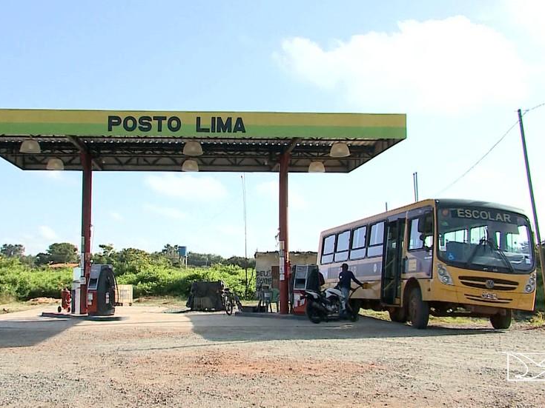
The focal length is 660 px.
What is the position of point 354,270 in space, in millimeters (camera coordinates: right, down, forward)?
(2603, 2135, 21241)

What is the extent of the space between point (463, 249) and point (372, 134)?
15.7 ft

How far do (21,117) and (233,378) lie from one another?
12001mm

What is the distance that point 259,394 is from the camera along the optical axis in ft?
24.2

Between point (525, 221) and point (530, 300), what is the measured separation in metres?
1.98

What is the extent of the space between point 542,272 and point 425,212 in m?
5.24

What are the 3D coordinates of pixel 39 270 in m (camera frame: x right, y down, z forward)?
(-16.87, 4.84, 46.85)

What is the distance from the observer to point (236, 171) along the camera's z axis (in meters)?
23.1

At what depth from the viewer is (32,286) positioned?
3866cm

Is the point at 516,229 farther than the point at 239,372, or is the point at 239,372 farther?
the point at 516,229

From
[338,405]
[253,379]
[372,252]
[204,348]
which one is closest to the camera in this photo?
[338,405]

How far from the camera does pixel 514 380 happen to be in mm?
8273

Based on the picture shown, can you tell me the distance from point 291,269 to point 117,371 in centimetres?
1287

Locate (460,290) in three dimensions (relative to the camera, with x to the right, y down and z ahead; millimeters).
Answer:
(4234, 1954, 15088)

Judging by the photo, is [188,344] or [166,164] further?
[166,164]

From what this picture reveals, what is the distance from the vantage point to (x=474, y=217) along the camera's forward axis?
15782mm

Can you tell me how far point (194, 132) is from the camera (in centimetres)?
1828

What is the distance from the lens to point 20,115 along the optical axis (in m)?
17.5

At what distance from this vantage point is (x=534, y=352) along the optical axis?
11222mm

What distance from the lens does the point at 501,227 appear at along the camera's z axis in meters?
15.8

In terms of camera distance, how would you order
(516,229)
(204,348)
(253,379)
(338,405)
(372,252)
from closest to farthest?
1. (338,405)
2. (253,379)
3. (204,348)
4. (516,229)
5. (372,252)

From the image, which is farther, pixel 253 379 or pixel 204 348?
pixel 204 348

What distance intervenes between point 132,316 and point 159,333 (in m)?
5.88
